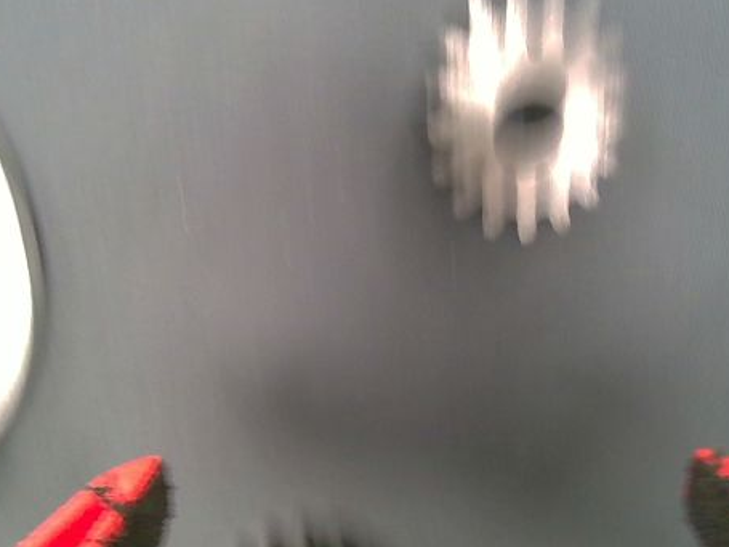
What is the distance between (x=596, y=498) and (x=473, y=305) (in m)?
0.077

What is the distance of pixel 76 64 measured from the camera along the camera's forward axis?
14.1 cm

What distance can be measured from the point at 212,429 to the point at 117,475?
3.31 inches

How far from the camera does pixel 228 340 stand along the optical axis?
0.162 meters

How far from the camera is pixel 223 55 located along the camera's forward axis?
0.145m

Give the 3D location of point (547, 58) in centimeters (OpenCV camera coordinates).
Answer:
(3.9, -4.6, 13.4)

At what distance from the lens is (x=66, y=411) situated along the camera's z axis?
16.2cm

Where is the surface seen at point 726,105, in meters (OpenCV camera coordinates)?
(0.095, -0.044, 0.161)

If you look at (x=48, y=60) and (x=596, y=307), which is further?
(x=596, y=307)

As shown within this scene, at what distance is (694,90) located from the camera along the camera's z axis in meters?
0.159

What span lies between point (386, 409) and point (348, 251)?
0.154 ft

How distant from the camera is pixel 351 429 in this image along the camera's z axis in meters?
0.172

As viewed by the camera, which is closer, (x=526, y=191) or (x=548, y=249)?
(x=526, y=191)

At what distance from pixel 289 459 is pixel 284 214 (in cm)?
7.0

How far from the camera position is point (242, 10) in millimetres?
143

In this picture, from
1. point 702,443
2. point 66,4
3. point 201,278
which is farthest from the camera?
point 702,443

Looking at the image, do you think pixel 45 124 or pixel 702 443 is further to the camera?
pixel 702 443

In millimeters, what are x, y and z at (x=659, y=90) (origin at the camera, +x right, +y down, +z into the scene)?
(75, -46, 157)

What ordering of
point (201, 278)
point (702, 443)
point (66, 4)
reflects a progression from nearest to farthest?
1. point (66, 4)
2. point (201, 278)
3. point (702, 443)

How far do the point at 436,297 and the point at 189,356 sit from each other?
0.221 ft

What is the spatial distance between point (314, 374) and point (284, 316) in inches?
0.73

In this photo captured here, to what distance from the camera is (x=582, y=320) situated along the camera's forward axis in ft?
0.565

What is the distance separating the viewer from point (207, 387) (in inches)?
6.49
